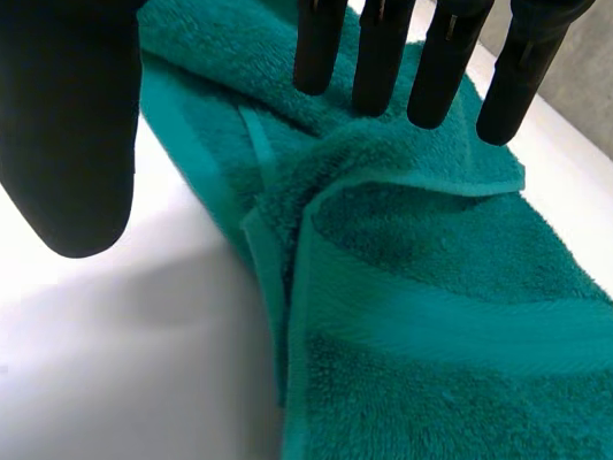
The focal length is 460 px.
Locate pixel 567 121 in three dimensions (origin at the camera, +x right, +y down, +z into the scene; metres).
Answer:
(0.382, -0.159, 0.653)

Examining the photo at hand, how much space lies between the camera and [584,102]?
0.63 metres

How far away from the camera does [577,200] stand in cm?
42.6

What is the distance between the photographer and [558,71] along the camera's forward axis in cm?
65.0

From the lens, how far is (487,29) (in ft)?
2.31

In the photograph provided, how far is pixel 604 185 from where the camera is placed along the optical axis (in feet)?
1.67

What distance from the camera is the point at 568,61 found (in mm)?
639

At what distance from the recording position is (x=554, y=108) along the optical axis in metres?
0.66

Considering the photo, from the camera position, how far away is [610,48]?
601mm

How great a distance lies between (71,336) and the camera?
0.18 m
